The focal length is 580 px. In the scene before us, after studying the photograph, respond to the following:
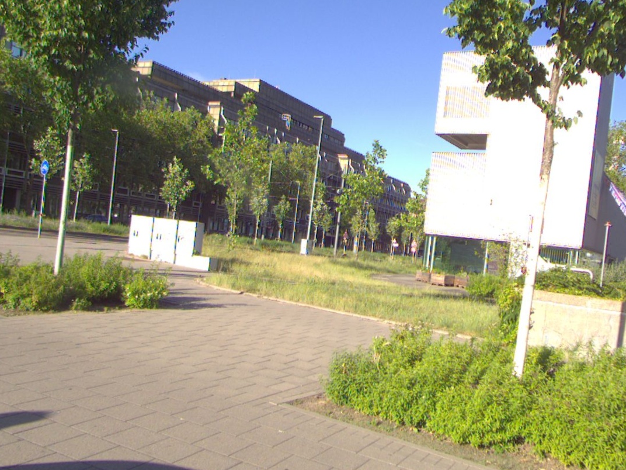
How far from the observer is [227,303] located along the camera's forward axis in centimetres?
1033

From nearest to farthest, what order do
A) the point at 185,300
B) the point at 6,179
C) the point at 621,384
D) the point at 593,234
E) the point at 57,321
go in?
the point at 621,384 < the point at 57,321 < the point at 185,300 < the point at 593,234 < the point at 6,179

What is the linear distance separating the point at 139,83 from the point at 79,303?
3.65 m

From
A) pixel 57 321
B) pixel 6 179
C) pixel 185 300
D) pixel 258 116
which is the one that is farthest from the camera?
pixel 6 179

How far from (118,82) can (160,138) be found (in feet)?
232

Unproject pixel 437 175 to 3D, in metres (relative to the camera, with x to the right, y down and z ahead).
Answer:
(7.77, -3.58, 35.27)

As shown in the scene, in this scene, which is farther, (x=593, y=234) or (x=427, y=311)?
(x=593, y=234)

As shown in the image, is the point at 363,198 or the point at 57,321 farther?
the point at 363,198

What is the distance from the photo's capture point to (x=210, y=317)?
8.68m

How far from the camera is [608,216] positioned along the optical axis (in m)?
36.9

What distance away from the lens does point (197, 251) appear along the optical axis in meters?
19.3

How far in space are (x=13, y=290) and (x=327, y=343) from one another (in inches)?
165

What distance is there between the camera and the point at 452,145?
3804 centimetres

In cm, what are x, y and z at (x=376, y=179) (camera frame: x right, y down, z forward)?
(415, -340, 3716)

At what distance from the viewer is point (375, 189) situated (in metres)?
37.1

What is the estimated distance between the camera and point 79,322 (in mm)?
7476

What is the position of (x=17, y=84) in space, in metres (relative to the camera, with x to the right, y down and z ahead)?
(-27.23, -13.35, 57.16)

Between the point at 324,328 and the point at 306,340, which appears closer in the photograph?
the point at 306,340

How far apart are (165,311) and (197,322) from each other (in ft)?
3.13

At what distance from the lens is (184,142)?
7690 cm

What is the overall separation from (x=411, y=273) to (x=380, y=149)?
814cm

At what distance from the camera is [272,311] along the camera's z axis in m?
9.84

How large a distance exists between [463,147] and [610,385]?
3507cm
